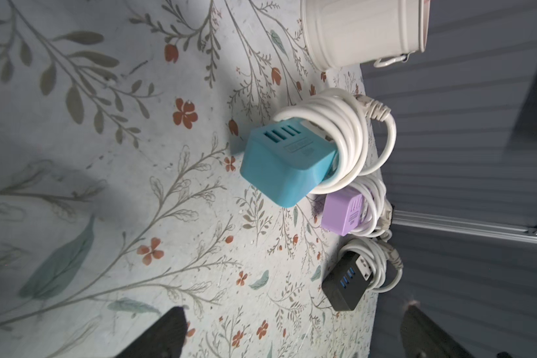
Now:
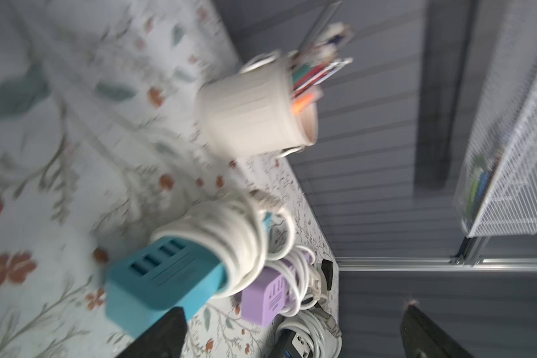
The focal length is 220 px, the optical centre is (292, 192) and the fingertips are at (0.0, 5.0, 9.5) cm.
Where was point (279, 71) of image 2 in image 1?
out of view
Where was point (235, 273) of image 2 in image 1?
[345, 165]
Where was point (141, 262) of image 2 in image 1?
[272, 134]
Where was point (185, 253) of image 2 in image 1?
[303, 136]
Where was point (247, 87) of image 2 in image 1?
out of view
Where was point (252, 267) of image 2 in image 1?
[352, 168]
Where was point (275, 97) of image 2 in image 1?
out of view
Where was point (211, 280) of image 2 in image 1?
[320, 168]
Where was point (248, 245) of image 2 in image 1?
[356, 143]
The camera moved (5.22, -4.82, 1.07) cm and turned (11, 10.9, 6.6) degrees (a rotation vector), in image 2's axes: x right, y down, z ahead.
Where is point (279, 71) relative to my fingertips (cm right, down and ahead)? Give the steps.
Match in image 1: out of view, so can't triangulate
Depth ~ 20.9 cm
Right of the camera ~ -1.3 cm
Down from the camera ~ -10.8 cm
Offset = (right, down, depth) - fingertips = (-1.3, -10.8, 20.9) - (0.0, 5.0, 9.5) = (-1.3, -15.8, 11.4) cm
Between the fingers? no
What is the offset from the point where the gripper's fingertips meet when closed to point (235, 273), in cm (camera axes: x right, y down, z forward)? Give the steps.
Match in image 1: (345, 165)
Lens distortion: small, but non-square pixels can throw off triangulation
Depth ~ 17.4 cm
Right of the camera ~ -4.5 cm
Down from the camera ~ 6.0 cm
Offset = (right, down, depth) - fingertips = (-4.5, 6.0, 17.4) - (0.0, 5.0, 9.5) = (-4.5, 1.0, 7.9) cm
Between the fingers? no
